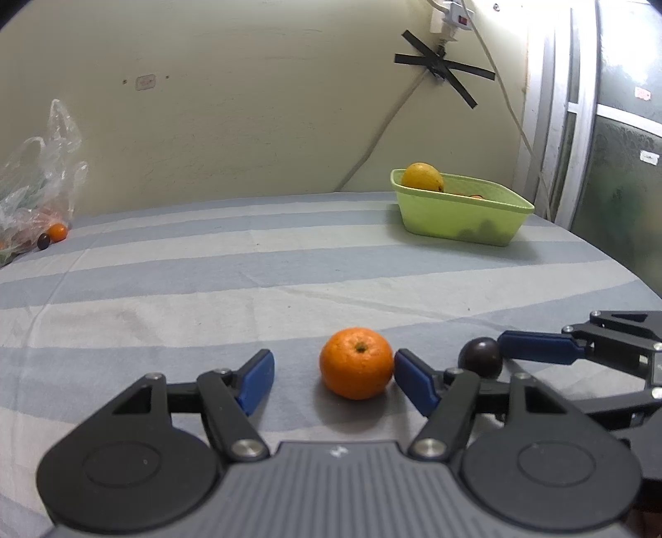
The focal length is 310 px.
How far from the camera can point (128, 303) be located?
20.2cm

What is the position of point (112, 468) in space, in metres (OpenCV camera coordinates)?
(-0.046, 0.038, 0.041)

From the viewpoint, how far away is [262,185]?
0.490m

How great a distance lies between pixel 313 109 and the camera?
0.444 m

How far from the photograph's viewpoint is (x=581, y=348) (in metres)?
0.125

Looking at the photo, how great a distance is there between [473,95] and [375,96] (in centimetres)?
21.7

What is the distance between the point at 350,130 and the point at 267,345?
1.405ft

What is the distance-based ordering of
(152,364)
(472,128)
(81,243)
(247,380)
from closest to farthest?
(247,380), (152,364), (81,243), (472,128)

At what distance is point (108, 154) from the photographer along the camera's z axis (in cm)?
37.1

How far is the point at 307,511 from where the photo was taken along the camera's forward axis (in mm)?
40

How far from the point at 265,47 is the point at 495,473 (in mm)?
538

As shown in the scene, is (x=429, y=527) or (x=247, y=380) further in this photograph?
(x=247, y=380)

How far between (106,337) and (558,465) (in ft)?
0.791

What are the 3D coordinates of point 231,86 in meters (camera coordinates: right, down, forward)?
(-0.168, -0.309, 0.387)

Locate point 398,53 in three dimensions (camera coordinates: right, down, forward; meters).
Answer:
(0.104, -0.403, 0.418)

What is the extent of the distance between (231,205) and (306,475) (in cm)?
44.7

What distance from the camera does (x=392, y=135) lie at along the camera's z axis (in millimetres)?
501

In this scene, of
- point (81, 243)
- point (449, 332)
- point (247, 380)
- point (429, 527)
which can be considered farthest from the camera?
point (81, 243)

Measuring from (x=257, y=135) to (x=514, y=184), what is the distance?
574 millimetres

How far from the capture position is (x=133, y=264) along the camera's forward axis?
0.834 feet

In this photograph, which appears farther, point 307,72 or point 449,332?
point 307,72

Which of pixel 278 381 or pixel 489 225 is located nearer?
pixel 278 381

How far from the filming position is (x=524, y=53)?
1.463 ft
